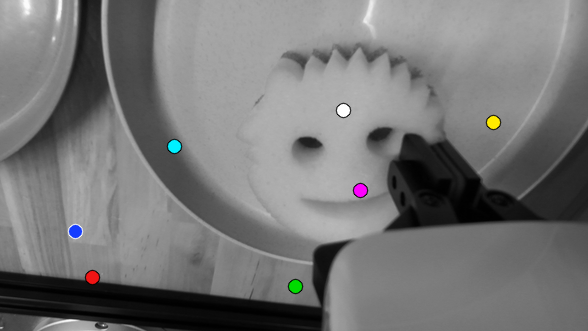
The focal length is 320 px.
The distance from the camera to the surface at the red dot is 25.5 cm.
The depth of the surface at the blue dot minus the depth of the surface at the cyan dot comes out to 3.8 cm.
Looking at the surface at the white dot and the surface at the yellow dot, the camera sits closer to the surface at the white dot.
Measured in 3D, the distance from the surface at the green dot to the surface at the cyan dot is 15.6 cm.
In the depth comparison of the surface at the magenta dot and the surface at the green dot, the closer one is the surface at the magenta dot.
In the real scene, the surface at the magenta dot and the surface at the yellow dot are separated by 10.3 cm, point to point.
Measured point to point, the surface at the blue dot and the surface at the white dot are 20.8 cm apart.
